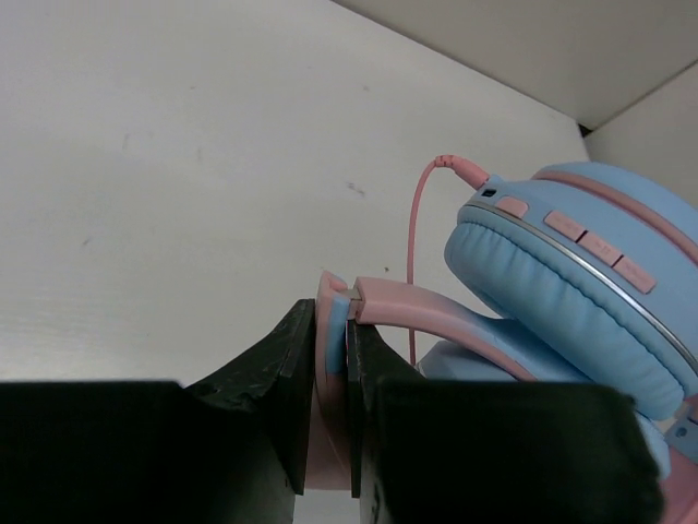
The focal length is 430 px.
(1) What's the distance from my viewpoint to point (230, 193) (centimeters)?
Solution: 40.9 centimeters or so.
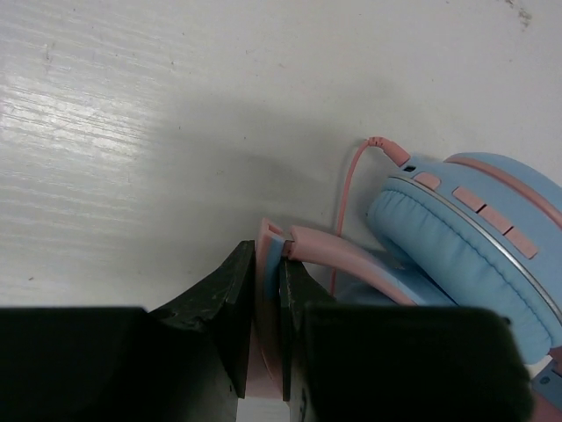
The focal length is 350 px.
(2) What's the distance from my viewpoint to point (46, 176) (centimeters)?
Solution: 13.8 centimeters or so.
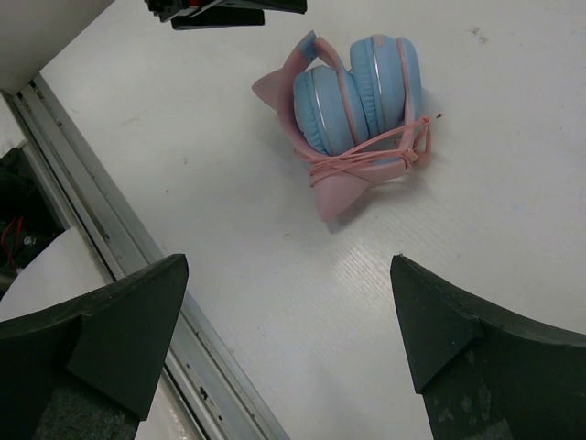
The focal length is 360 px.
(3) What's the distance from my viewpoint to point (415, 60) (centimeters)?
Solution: 29.3 centimeters or so.
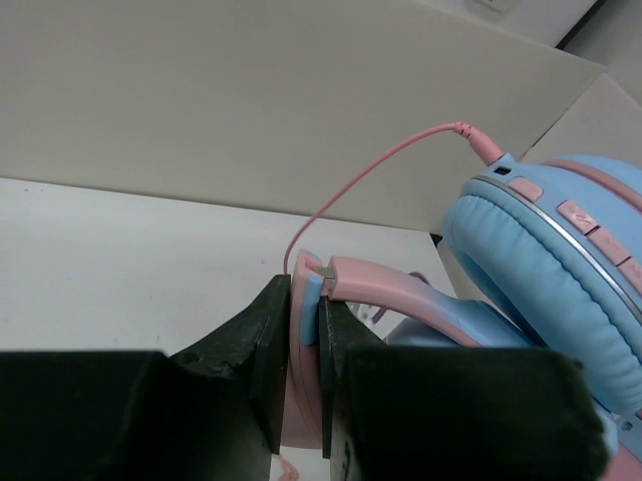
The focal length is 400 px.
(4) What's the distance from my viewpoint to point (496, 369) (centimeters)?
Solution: 3.3 centimeters or so.
